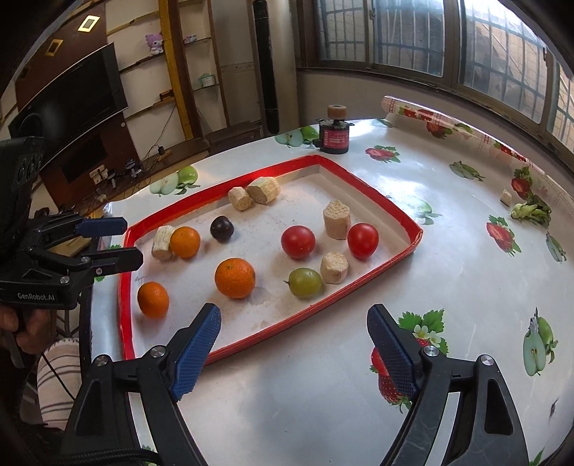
1. How far apart are the spot at (372, 208) and the spot at (208, 80) in real space, point to point? Give it in inches.
77.7 in
2. Tell me the distance between the spot at (215, 289) and the spot at (264, 84). Give it in inches.
75.4 in
3. Now find how far the spot at (298, 162) is from the spot at (154, 244). Give it in inches.
8.9 in
4. Say which is nearer to the lens: the spot at (154, 244) or the spot at (208, 80).
the spot at (154, 244)
5. Give the range difference of the spot at (373, 106) relative to the spot at (215, 289). Give it in inches.
41.7 in
